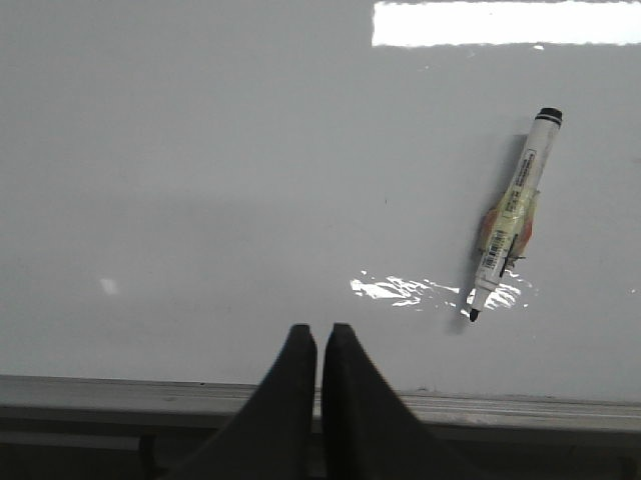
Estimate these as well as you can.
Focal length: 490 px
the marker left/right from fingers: 4.5 inches right
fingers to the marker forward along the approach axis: 6.9 inches
